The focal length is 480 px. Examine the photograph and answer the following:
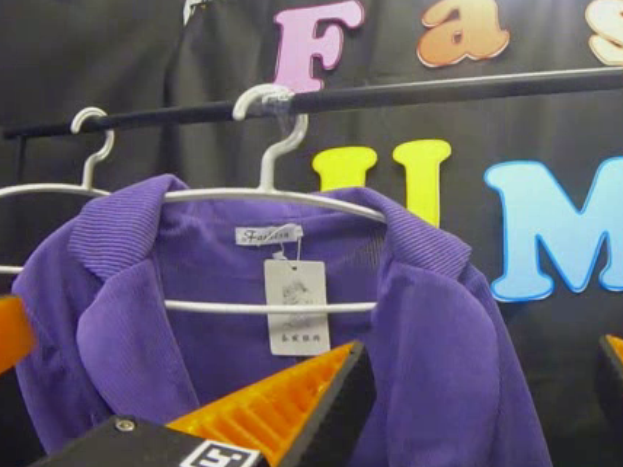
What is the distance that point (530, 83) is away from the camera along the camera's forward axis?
0.262 m

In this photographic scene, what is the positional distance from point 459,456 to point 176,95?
127.8 cm

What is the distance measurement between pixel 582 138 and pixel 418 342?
0.712 metres

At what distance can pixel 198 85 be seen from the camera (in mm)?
1306

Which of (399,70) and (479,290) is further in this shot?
(399,70)

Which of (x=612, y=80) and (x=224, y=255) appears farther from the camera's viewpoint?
(x=224, y=255)

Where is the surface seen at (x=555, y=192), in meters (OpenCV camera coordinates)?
(0.474, -0.080, 0.819)

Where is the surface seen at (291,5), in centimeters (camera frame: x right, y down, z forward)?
(-10.0, -73.0, 121.7)

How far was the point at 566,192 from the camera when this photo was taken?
810 mm

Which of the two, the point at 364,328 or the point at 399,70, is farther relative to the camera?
the point at 399,70

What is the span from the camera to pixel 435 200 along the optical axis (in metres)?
0.949

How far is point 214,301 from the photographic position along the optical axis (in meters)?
0.372

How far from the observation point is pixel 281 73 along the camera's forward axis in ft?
3.894

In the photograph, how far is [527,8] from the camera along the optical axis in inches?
34.84

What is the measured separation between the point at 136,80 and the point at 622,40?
1315mm

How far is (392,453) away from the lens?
1.241 ft

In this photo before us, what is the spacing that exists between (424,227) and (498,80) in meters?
0.150

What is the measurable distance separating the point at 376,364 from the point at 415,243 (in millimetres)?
123

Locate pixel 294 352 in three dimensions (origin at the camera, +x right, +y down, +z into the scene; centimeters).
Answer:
(-2.0, 11.4, 39.0)

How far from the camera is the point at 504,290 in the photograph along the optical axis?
2.799ft

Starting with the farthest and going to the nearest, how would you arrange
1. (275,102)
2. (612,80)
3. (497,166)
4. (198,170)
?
(198,170), (497,166), (275,102), (612,80)

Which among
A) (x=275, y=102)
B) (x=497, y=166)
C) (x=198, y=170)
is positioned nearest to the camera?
(x=275, y=102)

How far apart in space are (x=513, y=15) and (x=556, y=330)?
0.823 meters
